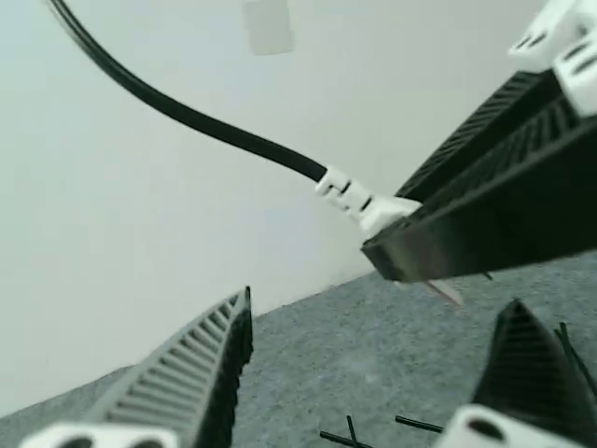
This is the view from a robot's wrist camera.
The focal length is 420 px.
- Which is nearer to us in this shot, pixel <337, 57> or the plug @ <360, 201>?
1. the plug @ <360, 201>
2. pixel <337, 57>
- 1.
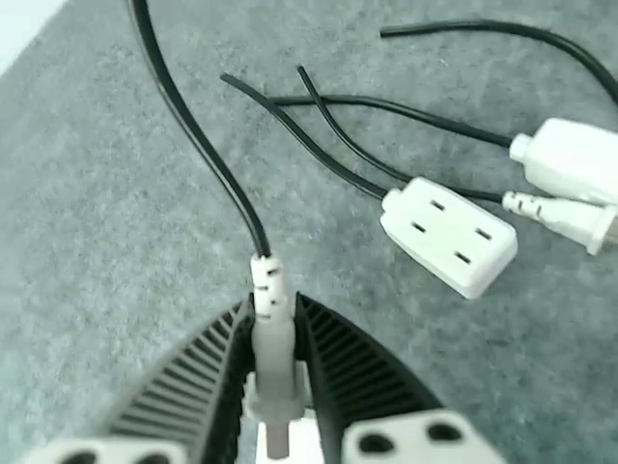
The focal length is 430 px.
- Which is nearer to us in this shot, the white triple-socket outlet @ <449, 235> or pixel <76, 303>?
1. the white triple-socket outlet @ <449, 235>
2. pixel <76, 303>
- 1.
